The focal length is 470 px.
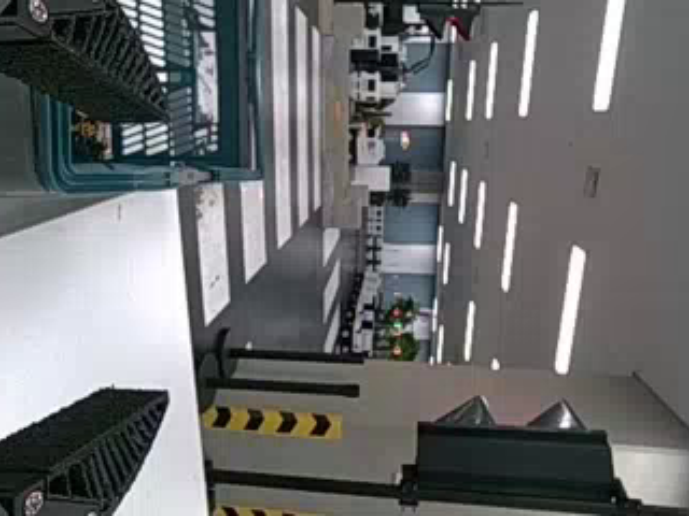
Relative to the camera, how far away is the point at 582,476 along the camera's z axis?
5.618 feet

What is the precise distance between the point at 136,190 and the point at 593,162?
434.1 centimetres

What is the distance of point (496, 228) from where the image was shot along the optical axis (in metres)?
7.483

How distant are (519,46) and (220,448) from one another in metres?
6.323

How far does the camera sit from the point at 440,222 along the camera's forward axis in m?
10.945

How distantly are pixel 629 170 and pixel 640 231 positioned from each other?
0.468 m

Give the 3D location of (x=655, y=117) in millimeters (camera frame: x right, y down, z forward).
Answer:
(2010, -912, 2994)

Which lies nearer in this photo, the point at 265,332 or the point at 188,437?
the point at 188,437

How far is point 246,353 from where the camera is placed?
295.3 cm

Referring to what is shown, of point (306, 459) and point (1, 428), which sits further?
point (306, 459)

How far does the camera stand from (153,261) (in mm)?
584

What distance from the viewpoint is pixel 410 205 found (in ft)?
36.245

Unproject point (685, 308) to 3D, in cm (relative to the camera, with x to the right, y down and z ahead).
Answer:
(191.2, 28.5, 260.3)

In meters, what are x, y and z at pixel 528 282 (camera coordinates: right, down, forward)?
(2.197, 0.297, 5.575)

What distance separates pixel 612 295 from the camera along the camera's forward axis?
346.7cm

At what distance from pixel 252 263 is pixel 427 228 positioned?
8062 mm

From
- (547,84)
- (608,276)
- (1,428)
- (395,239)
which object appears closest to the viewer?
(1,428)

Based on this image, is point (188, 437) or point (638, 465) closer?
point (188, 437)

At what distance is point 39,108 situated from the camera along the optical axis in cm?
18.3

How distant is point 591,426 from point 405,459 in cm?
102.8

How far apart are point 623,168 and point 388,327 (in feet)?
24.633

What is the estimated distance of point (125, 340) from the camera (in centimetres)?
53.2

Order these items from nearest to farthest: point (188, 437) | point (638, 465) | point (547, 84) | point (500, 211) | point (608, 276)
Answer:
1. point (188, 437)
2. point (638, 465)
3. point (608, 276)
4. point (547, 84)
5. point (500, 211)
